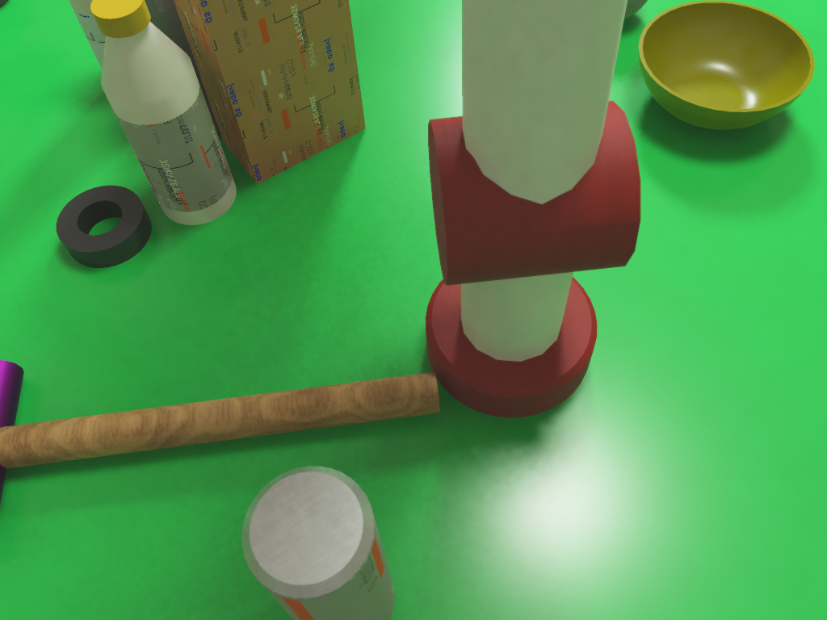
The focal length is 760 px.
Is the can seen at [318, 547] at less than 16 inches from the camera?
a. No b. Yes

b

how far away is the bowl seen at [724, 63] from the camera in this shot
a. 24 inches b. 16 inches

a

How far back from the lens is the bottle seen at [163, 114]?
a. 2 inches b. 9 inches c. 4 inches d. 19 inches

d

